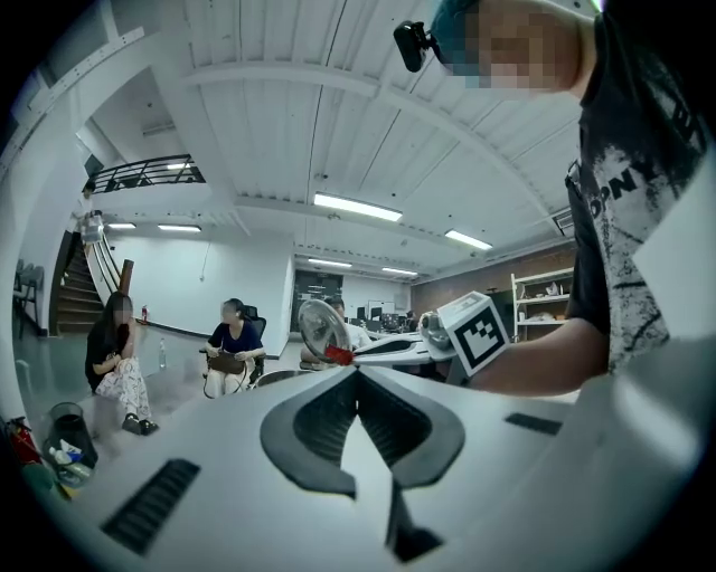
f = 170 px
How far back from the lens is the spot at pixel <386, 247>?
a: 16.91 meters
b: 2.15 meters
c: 8.50 meters
d: 4.27 meters
d: 4.27 meters
How far into the scene is the spot at pixel <331, 139>, counting from the camera?
a: 5.74 meters
b: 1.46 meters
c: 2.90 meters
d: 11.36 meters
b: 1.46 meters
Is the spot at pixel <418, 305> at a shallower depth than the spot at pixel <226, 331>?
a: No
b: Yes
a: No
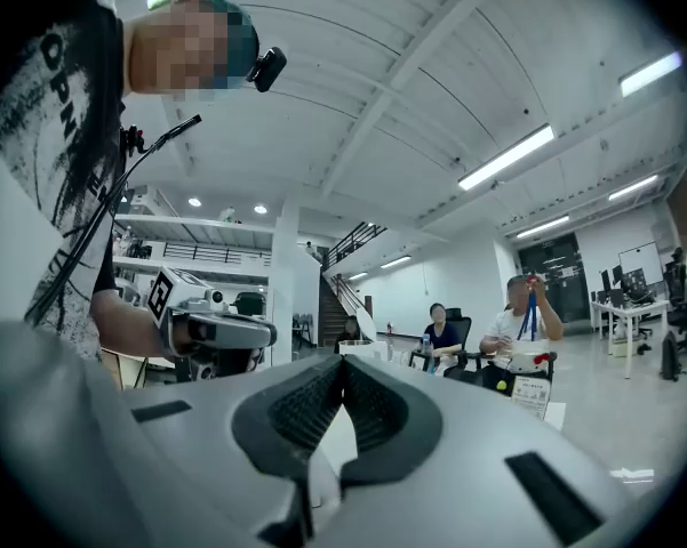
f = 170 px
How far back from the lens is the spot at pixel <453, 185>?
a: 1.01 meters
b: 2.17 meters
b: 2.17 meters
How far into the scene is the spot at pixel <377, 256>, counting from the camera?
a: 2.26 meters
b: 4.75 meters
c: 1.07 meters
b: 4.75 meters
Is the spot at pixel <441, 194> at a shallower depth than the spot at pixel <305, 319>?
a: Yes
b: No
a: Yes
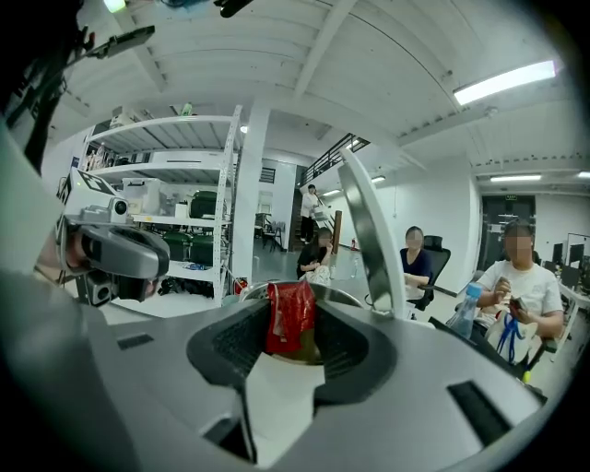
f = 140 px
How far back from the lens is the spot at pixel <409, 245>?
a: 0.42 meters
b: 0.70 meters
c: 1.16 meters
c: 1.16 meters
How far into the scene is the spot at pixel <180, 206>, counting from the camera?
a: 0.42 meters
b: 0.88 meters
b: 0.88 meters
Is the spot at pixel <180, 312> at a shallower depth than the spot at pixel <182, 178>?
a: Yes
b: No
a: Yes
